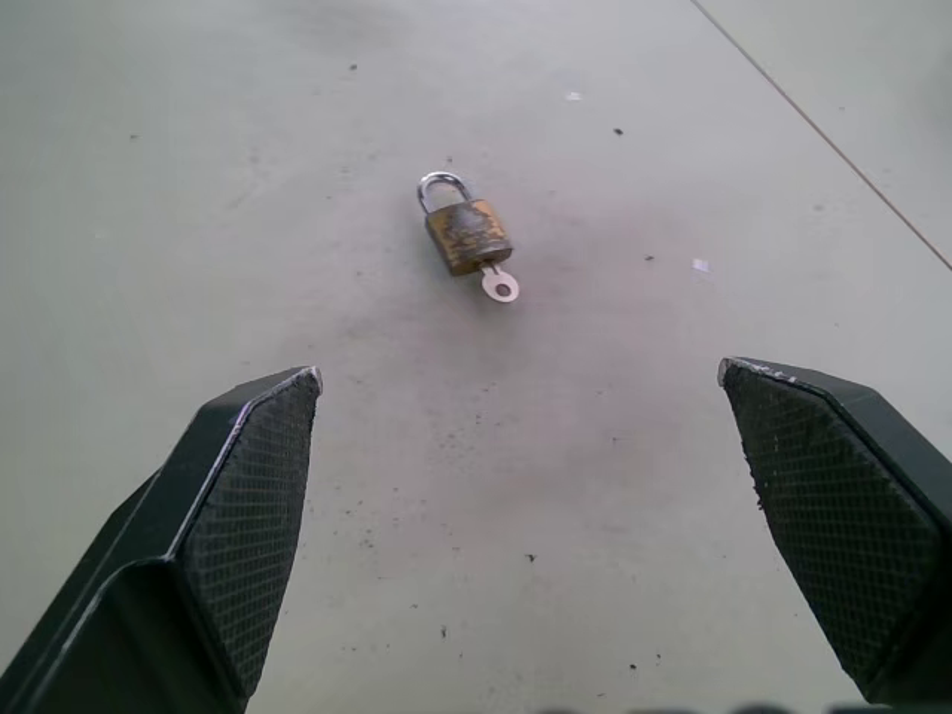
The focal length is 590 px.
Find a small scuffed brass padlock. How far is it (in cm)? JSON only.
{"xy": [467, 234], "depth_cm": 20.2}
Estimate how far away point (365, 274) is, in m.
0.207
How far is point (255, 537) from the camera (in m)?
0.072
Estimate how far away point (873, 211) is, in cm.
24.8
